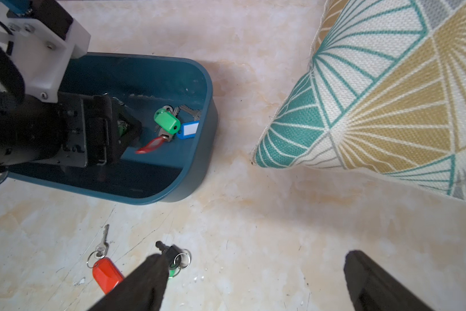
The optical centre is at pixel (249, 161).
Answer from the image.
xyz of the green-tagged key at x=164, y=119 relative to the camera, in millimeters, axes x right, y down, z forward. (-128, -52, 272)
From the spot where the gripper fingertips meet, where is the red tag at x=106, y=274? I want three numbers in millimeters, along the camera axes x right, y down, z forward. (-171, 75, 126)
